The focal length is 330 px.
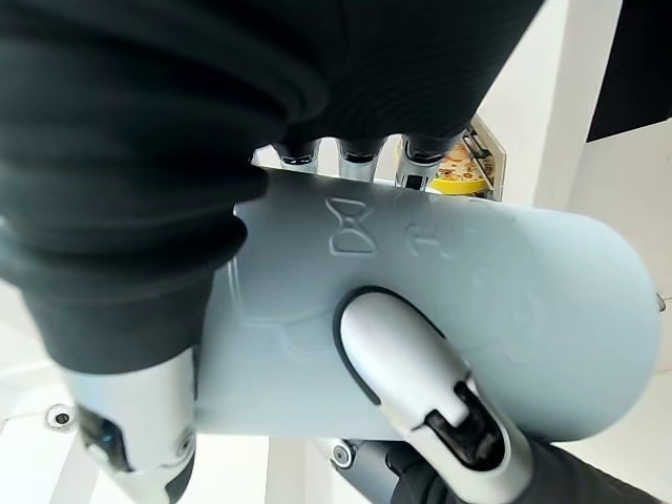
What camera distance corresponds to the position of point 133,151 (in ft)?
0.15

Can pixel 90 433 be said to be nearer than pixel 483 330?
Yes

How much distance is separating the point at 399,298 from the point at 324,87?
5.8 cm

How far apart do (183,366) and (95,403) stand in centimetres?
1.7

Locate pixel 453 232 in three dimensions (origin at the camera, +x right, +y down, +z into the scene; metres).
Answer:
(0.043, -0.012, 0.107)

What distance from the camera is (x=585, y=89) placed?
291 millimetres

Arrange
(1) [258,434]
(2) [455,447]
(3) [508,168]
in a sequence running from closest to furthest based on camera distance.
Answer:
(2) [455,447] < (1) [258,434] < (3) [508,168]

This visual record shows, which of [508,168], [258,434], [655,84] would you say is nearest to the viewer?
[258,434]

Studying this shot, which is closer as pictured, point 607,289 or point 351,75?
point 351,75

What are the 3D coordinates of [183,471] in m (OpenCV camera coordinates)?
(-0.035, 0.051, 0.085)

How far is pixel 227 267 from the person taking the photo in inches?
3.60

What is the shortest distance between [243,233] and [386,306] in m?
0.04

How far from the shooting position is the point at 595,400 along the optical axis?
10.5cm

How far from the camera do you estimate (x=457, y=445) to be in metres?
0.08

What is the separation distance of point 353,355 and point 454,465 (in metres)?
0.04

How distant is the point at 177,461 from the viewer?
0.08m

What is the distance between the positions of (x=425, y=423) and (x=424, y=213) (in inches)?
2.46

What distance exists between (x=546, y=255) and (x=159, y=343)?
0.386 ft

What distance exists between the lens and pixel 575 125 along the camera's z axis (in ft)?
1.03

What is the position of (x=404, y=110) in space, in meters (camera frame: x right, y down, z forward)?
(0.020, -0.038, 0.078)

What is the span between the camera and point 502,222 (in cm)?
11.1

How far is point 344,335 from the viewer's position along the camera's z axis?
0.09 metres

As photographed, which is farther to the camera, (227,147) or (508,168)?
(508,168)
